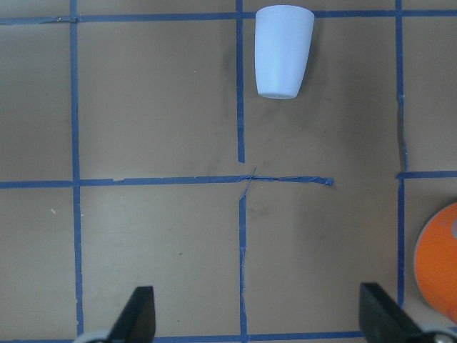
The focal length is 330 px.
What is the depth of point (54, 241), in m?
0.492
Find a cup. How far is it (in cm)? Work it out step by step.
Location: (283, 25)
Edge pixels: (255, 50), (307, 53)
Size in the image = √((307 − 255)² + (53 − 50)²) = 52 px
Physical size ≈ 6.8 cm
Depth = focal length × physical size ÷ size in the image = 330 × 6.8 ÷ 52 = 43.2 cm
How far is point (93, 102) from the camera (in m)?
0.484
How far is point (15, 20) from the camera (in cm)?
47.7
